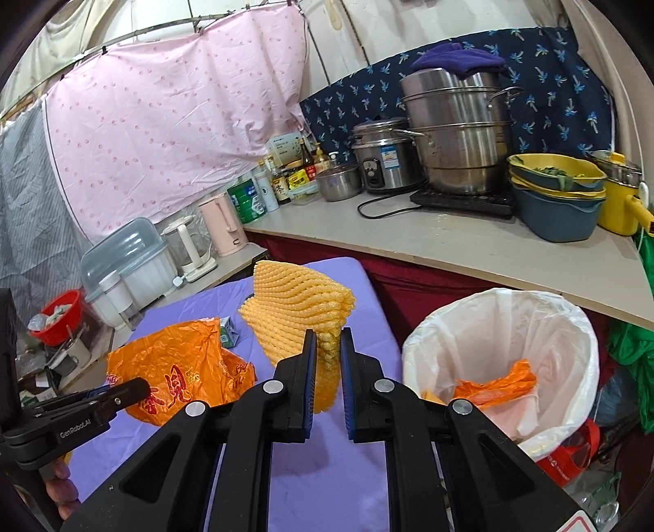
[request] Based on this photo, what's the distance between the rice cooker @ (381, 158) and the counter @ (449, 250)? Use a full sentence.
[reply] The 3D distance between the rice cooker @ (381, 158) and the counter @ (449, 250) comes to 45.8 cm.
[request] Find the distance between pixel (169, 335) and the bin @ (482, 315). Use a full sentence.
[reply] As the crow flies, pixel (169, 335) to the bin @ (482, 315) is 39.1 cm.
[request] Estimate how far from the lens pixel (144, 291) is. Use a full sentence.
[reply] By my estimate, pixel (144, 291) is 73.5 cm from the camera.
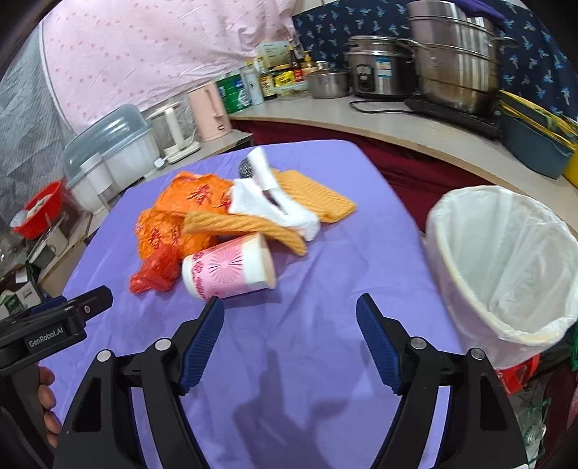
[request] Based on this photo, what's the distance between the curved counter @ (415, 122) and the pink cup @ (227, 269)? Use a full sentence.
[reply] The 3D distance between the curved counter @ (415, 122) and the pink cup @ (227, 269) comes to 53.8 cm.
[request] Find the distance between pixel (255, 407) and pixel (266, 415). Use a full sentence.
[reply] As the crow flies, pixel (255, 407) to pixel (266, 415) is 1.1 cm.
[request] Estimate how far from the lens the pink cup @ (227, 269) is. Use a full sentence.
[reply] By my estimate, the pink cup @ (227, 269) is 19.3 cm from the camera.
